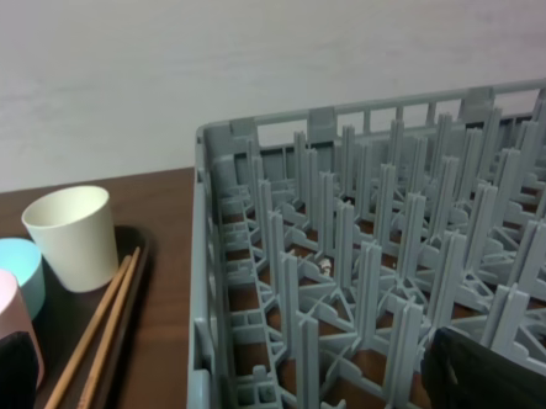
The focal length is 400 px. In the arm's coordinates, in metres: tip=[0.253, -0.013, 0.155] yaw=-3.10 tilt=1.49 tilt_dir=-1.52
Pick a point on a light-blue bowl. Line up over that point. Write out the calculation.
Light-blue bowl: at (12, 254)
Spot straight below the gripper: below the picture
Offset right in the picture ≈ -0.226 m
Offset up in the picture ≈ 0.255 m
Picture right, in the arm's axes = (cos(yaw), sin(yaw)) = (cos(-3.10), sin(-3.10)) = (-0.999, -0.042)
Picture up, in the arm's axes = (-sin(yaw), cos(yaw)) = (0.042, -0.999)
Move = offset right × picture right + offset up × picture up = -0.226 × (-0.999, -0.042) + 0.255 × (0.042, -0.999) = (0.236, -0.245) m
Target = tip + move = (0.253, -0.013) + (0.236, -0.245) = (0.489, -0.258) m
Distance to move = √(0.236² + (-0.245)²) = 0.340 m
Lined up already (within 0.02 m)? 0.340 ≥ 0.02, so no
